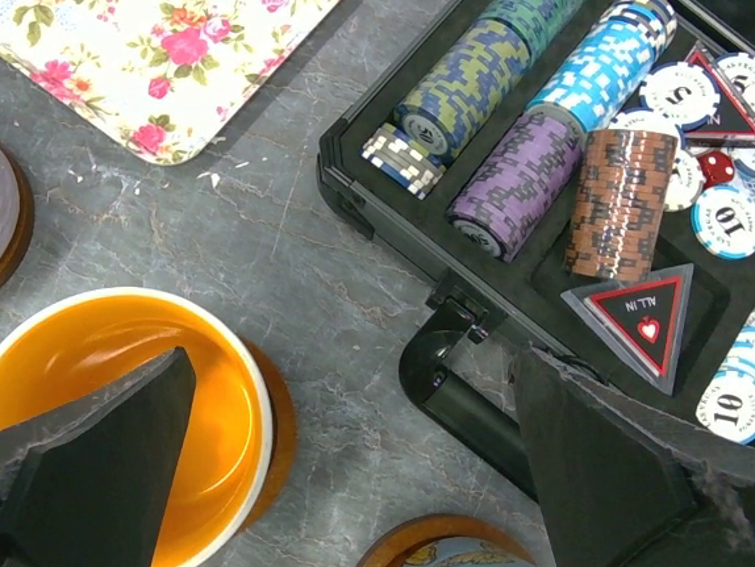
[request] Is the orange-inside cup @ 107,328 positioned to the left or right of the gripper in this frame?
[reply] Measured against the claw, the orange-inside cup @ 107,328 lies left.
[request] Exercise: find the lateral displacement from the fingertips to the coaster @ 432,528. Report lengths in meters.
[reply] The left/right gap between the gripper fingers and the coaster @ 432,528 measures 0.039 meters right.
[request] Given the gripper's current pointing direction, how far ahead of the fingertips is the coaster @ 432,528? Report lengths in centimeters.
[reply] Measured along the approach axis, the fingertips are short of the coaster @ 432,528 by 0.8 centimeters.
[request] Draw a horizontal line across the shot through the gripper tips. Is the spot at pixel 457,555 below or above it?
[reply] In the shot, the spot at pixel 457,555 is below the gripper tips.
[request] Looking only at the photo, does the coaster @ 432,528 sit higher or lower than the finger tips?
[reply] The coaster @ 432,528 is lower in the photo.
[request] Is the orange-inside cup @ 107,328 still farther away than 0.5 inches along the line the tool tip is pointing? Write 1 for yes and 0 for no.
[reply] 1
